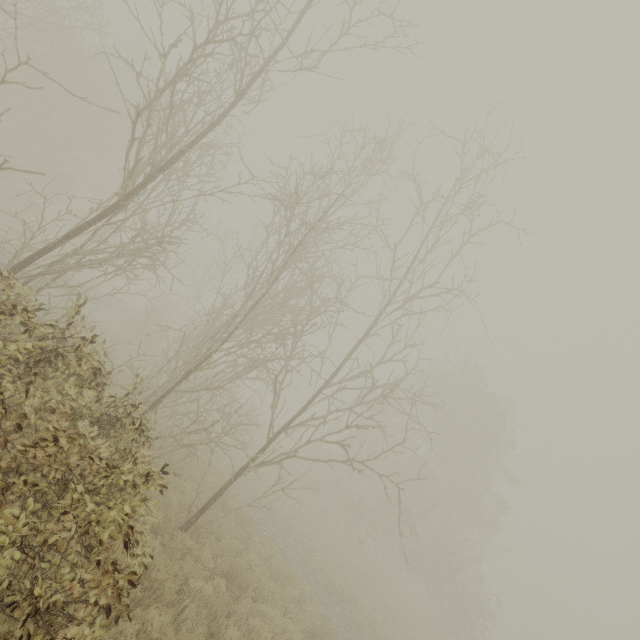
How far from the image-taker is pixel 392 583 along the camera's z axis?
25.2m

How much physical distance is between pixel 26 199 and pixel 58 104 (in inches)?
274

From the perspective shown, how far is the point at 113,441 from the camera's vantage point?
19.4 feet

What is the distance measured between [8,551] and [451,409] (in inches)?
1073

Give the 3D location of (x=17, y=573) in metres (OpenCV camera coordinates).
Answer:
(-4.70, 3.94, 4.98)

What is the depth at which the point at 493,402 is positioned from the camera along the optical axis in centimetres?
2664

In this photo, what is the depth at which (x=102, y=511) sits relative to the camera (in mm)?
3898

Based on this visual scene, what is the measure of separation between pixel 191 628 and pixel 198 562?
1.94m

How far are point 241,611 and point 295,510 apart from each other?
15519 mm

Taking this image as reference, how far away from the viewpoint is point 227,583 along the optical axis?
30.3 ft

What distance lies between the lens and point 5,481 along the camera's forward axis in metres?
4.67

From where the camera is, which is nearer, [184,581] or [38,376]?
[38,376]

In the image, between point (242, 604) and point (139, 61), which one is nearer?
point (242, 604)

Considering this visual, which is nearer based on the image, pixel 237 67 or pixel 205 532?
pixel 237 67

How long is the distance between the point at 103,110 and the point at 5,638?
93.2ft

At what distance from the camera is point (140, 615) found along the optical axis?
592 cm

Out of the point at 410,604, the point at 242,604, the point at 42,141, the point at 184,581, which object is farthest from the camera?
the point at 410,604

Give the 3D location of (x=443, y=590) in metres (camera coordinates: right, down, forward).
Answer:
(8.91, 19.51, 23.08)

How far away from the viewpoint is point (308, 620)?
10180 mm

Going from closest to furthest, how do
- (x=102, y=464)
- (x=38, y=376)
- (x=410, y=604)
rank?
(x=102, y=464) < (x=38, y=376) < (x=410, y=604)

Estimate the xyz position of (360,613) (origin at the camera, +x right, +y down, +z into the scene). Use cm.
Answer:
(188, 1362, 1485)
